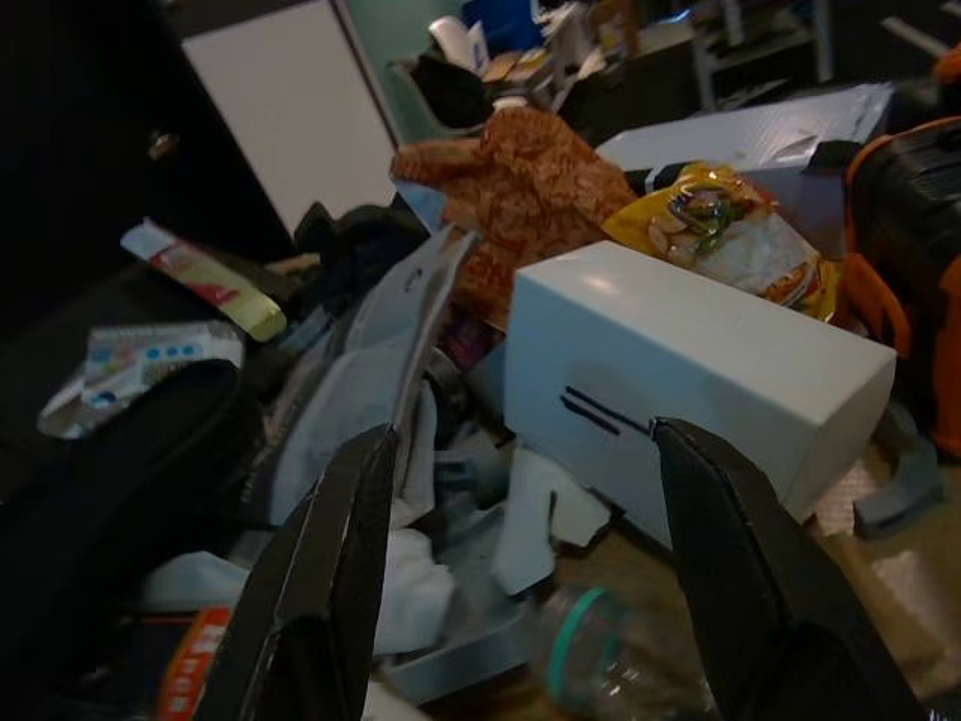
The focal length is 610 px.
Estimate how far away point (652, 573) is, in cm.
18.5
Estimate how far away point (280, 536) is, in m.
0.08
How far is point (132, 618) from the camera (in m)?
0.23
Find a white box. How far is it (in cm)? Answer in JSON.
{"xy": [676, 376], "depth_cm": 15.3}
